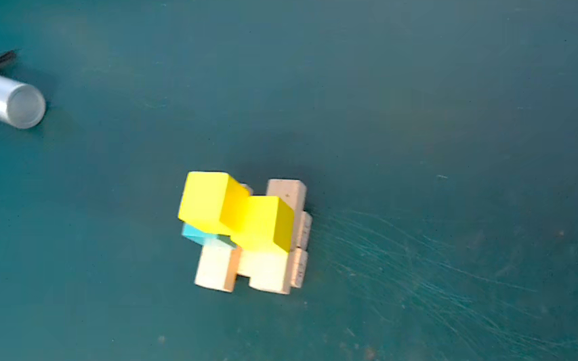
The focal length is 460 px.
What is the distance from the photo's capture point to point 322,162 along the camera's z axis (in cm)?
36.3

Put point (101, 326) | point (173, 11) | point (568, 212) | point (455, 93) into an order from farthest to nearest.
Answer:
point (173, 11)
point (101, 326)
point (455, 93)
point (568, 212)

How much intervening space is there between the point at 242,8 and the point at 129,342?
0.312 meters

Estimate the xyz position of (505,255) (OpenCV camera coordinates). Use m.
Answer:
(0.133, 0.043, 0.293)

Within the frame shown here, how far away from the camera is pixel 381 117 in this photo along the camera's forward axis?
358 millimetres

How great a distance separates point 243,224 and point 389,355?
0.122m

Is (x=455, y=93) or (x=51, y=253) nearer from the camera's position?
(x=455, y=93)

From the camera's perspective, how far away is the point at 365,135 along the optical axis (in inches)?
14.08

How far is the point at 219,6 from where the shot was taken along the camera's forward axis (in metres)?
0.473

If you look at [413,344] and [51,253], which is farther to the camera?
[51,253]

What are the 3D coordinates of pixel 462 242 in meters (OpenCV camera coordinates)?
(0.112, 0.037, 0.304)

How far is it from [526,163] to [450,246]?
0.070 metres

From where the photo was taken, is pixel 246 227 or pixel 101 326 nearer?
pixel 246 227

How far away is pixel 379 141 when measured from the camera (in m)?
0.352

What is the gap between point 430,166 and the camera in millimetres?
330

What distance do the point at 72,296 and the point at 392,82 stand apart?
13.08 inches

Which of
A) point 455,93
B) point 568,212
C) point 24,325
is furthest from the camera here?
point 24,325

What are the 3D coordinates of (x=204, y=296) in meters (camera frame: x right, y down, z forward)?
(-0.068, 0.086, 0.360)

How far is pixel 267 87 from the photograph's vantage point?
410 mm

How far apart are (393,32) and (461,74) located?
0.068m

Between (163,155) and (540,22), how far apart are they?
322mm

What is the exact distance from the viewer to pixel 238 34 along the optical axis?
44.7 centimetres

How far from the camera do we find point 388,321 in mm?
305
